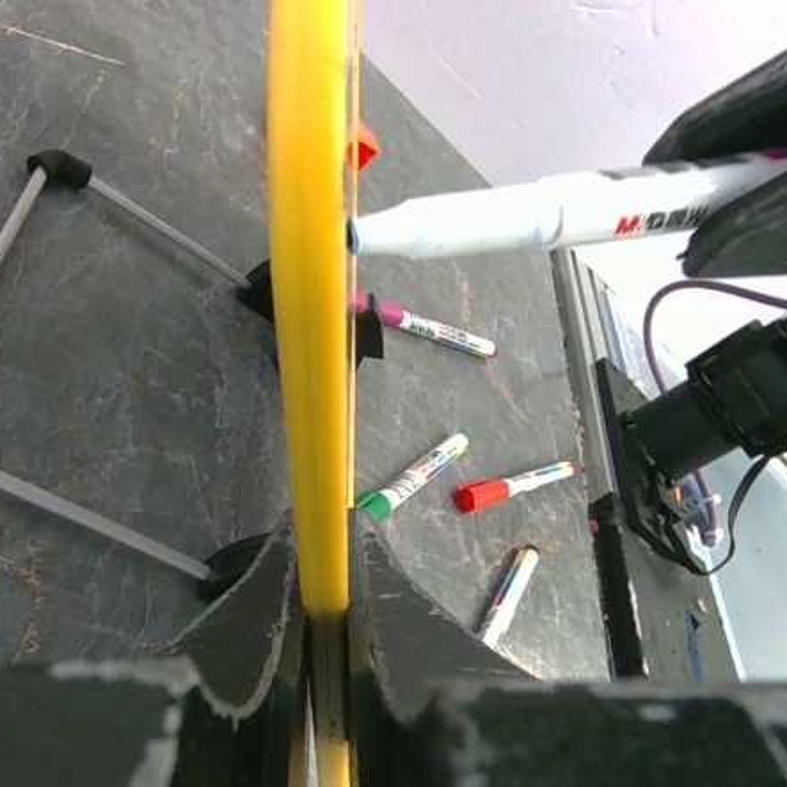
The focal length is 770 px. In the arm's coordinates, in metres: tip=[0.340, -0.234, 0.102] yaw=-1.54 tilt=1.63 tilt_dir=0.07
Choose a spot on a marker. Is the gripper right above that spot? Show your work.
Marker: at (535, 210)
Going straight down, the gripper lands at: (108, 695)
Gap right in the image ~ -0.018 m, ignoring height (the point only appears right of the landing spot because of the viewpoint)
Gap up in the image ~ 0.004 m
Image right, in the arm's axes = (cos(yaw), sin(yaw)) = (cos(-1.54), sin(-1.54)) = (0.031, -1.000)
Image up, in the arm's axes = (-sin(yaw), cos(yaw)) = (1.000, 0.031)
Move = gap right * image right + gap up * image up = -0.018 * (0.031, -1.000) + 0.004 * (1.000, 0.031) = (0.003, 0.018) m
Goal = tip + move = (0.340, -0.234) + (0.003, 0.018) = (0.343, -0.216) m
Distance to move = sqrt(0.003**2 + 0.018**2) = 0.018 m
Lined up (within 0.02 m)? 0.018 < 0.02, so yes
